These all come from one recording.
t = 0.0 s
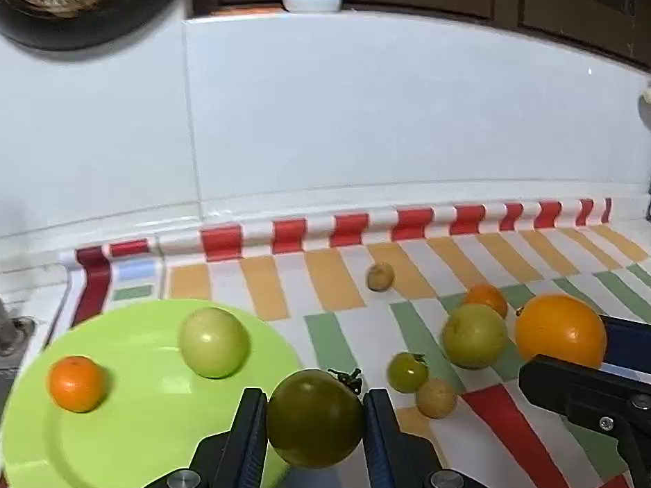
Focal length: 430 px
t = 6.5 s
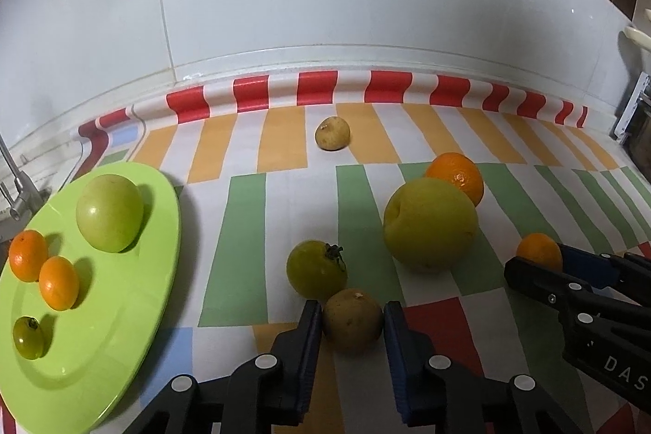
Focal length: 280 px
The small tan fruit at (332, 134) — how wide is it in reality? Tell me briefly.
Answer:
I'd estimate 1.1 inches.
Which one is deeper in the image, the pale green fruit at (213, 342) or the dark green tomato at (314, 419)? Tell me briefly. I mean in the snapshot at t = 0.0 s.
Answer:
The pale green fruit, by depth.
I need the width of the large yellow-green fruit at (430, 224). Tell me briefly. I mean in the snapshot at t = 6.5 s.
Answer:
Around 1.9 inches, I'd say.
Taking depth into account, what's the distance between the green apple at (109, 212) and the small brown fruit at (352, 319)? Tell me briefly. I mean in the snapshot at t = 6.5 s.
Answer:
Roughly 5.8 inches.
